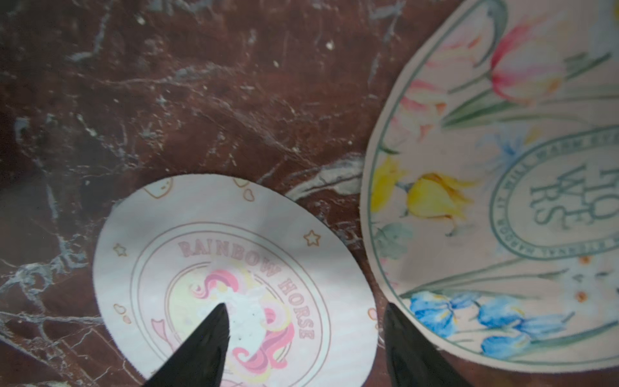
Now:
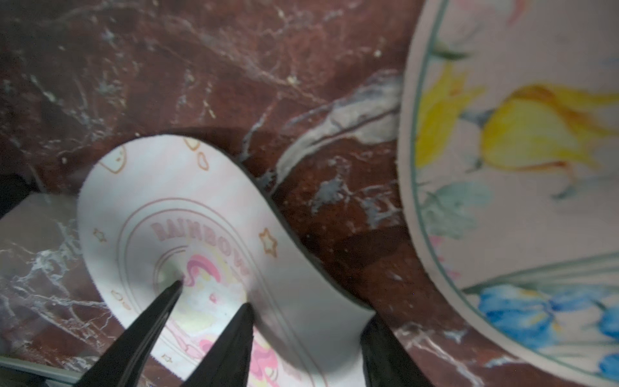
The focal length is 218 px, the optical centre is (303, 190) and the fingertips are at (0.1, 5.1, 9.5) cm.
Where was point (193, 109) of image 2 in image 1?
[219, 158]
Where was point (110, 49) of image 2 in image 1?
[160, 108]
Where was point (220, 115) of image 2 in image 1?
[240, 164]
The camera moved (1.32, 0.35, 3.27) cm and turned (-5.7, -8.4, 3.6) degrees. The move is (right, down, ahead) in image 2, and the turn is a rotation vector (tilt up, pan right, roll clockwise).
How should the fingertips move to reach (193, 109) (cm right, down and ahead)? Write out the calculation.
In image 1: (219, 158)
Lens distortion: small
Corrected for the turn = (219, 158) rotated by (5.7, 8.4, -3.6) degrees = (250, 142)
Shift in x = 250 − 193 = 57 px
Pixels from centre = 250 − 303 = -53 px
Depth = (focal length × move right − pixels from centre × move ahead) / shift = (218 × 1.32 − (-53) × 3.27) / 57 = (287.76 − (-173.31)) / 57 = 461.07 / 57 = 8.1 cm
Right of the camera ≈ -4.1 cm
Down from the camera ≈ -2.8 cm
From the fingertips = (right, down, depth) − fingertips = (-4.1, -2.8, 8.1) − (0.1, 5.1, 9.5) = (-4.2, -7.9, -1.4) cm
Between the fingers? no
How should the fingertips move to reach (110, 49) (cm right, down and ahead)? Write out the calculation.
In image 1: (160, 108)
Lens distortion: small
Corrected for the turn = (160, 108) rotated by (5.7, 8.4, -3.6) degrees = (192, 98)
Shift in x = 192 − 110 = 82 px
Pixels from centre = 192 − 303 = -111 px
Depth = (focal length × move right − pixels from centre × move ahead) / shift = (218 × 1.32 − (-111) × 3.27) / 82 = (287.76 − (-362.97)) / 82 = 650.73 / 82 = 7.9 cm
Right of the camera ≈ -7.1 cm
Down from the camera ≈ -4.8 cm
From the fingertips = (right, down, depth) − fingertips = (-7.1, -4.8, 7.9) − (0.1, 5.1, 9.5) = (-7.2, -9.9, -1.6) cm
Between the fingers? no
